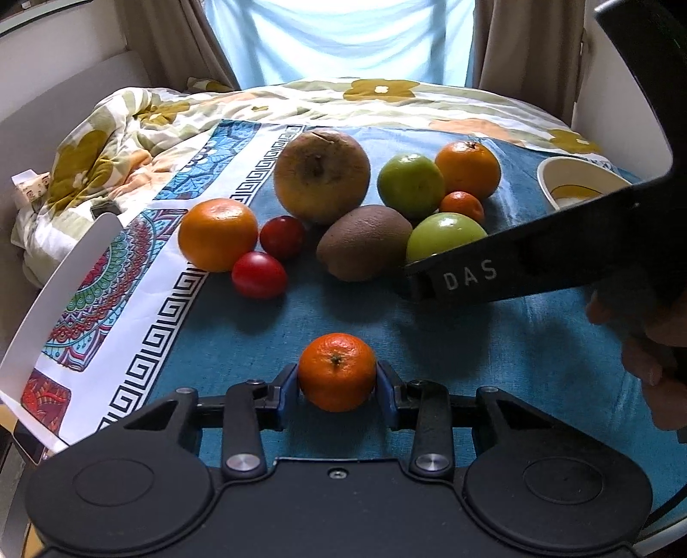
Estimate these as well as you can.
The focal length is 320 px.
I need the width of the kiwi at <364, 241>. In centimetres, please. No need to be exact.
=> Roughly 4 cm
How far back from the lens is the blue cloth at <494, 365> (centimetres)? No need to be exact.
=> Roughly 16 cm
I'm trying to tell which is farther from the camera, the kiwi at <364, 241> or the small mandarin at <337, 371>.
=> The kiwi
